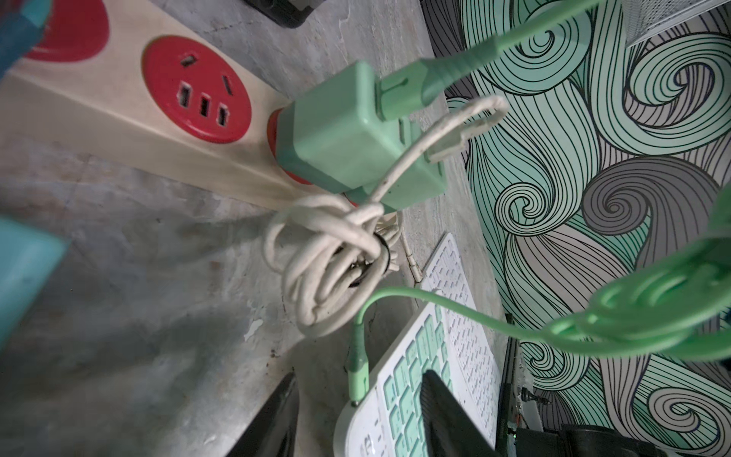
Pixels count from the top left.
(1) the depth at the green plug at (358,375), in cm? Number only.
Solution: 11.2
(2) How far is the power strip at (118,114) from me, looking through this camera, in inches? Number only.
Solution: 3.0
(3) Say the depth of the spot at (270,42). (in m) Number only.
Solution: 0.169
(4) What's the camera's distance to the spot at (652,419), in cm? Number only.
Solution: 52.3
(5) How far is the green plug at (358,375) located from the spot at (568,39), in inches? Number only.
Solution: 26.0
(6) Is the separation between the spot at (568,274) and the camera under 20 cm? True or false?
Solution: False
